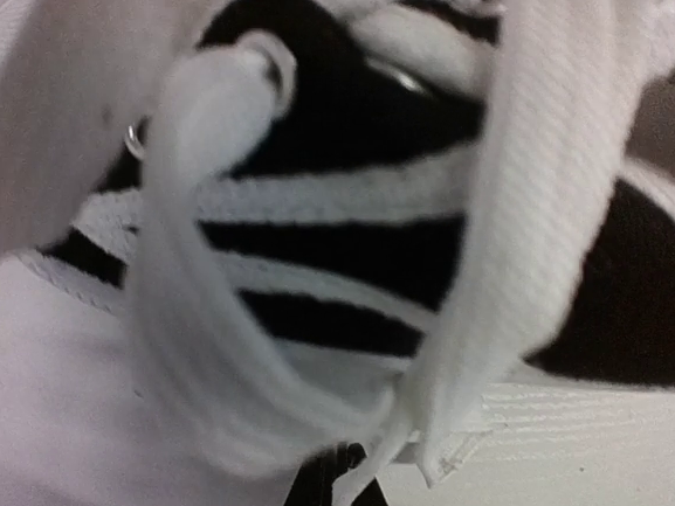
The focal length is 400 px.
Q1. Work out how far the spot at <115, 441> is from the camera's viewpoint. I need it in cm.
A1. 9.9 cm.

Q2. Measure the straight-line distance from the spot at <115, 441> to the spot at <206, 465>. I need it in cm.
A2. I get 3.1 cm.

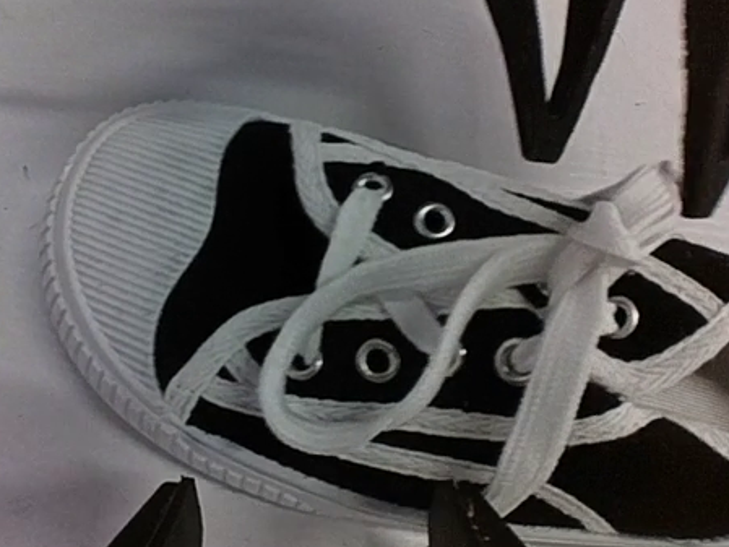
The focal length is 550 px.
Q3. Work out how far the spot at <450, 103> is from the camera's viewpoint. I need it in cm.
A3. 19.1 cm.

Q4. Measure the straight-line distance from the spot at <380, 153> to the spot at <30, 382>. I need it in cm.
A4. I get 12.1 cm.

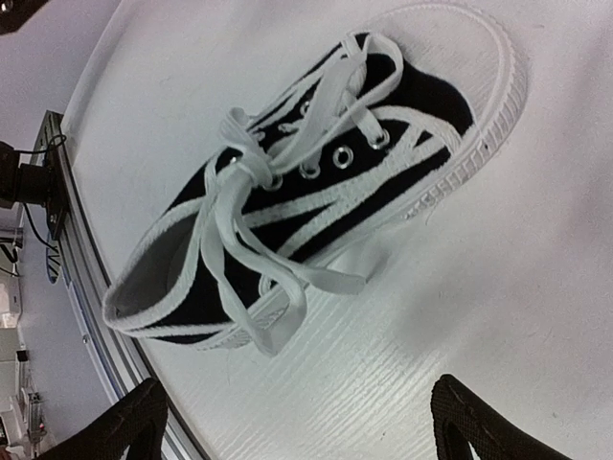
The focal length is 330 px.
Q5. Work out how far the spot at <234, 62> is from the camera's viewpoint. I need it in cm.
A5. 23.9 cm.

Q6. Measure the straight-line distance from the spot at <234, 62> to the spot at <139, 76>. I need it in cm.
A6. I get 17.2 cm.

